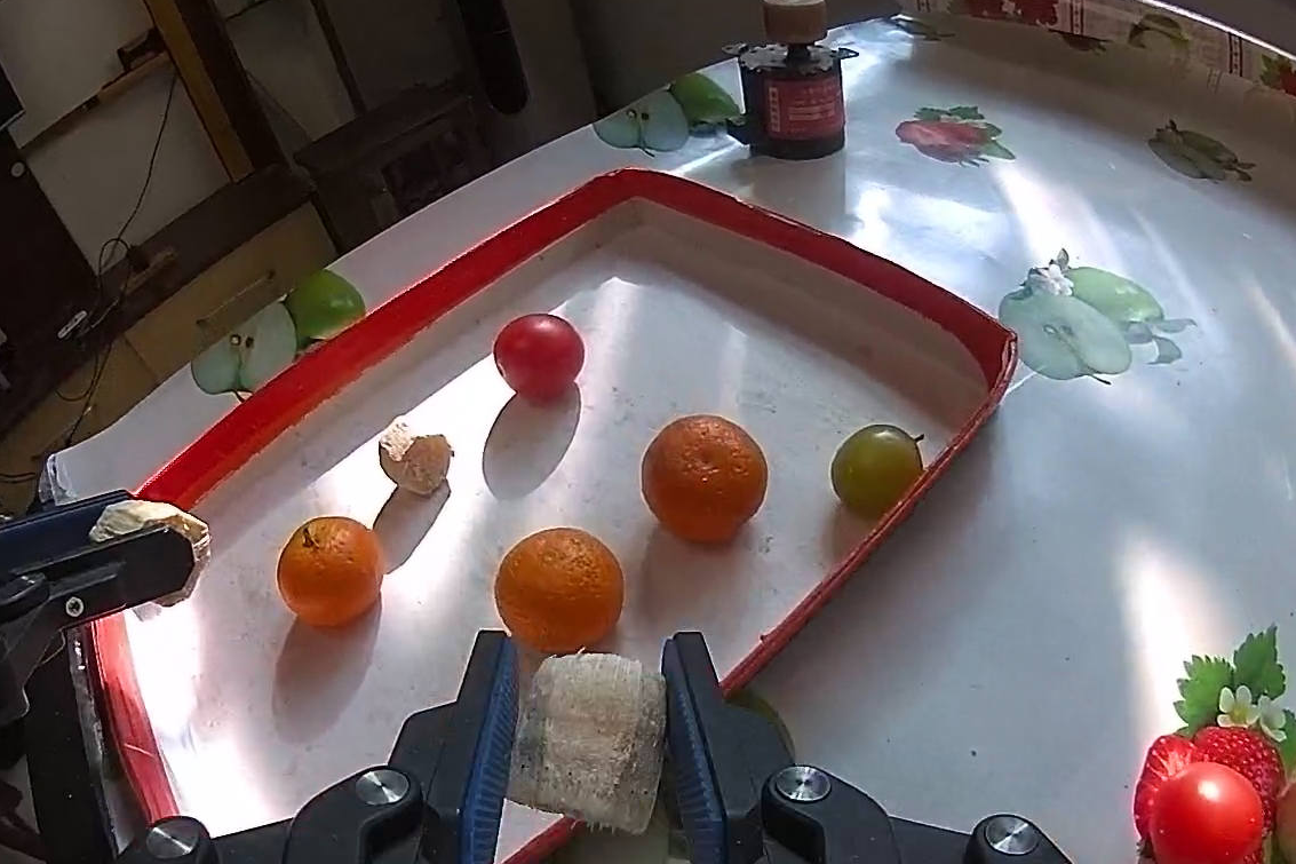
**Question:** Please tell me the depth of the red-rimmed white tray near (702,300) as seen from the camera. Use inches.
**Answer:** 11 in

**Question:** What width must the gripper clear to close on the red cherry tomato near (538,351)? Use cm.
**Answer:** 3 cm

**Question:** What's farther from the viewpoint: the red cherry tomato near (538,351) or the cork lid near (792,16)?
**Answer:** the cork lid

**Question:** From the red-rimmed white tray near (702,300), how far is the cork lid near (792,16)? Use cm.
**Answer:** 17 cm

